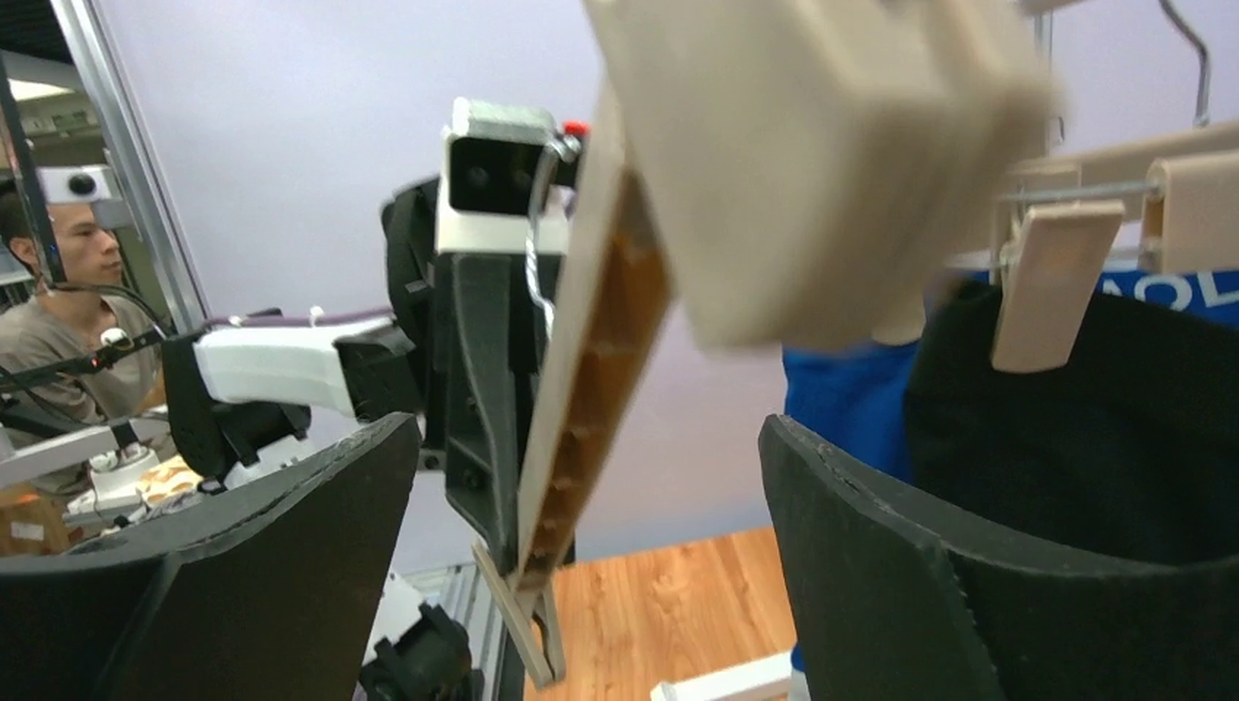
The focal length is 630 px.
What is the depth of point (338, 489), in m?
0.106
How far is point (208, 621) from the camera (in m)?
0.072
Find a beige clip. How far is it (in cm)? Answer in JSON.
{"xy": [1190, 230], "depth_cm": 17.2}
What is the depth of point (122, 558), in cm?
6.4
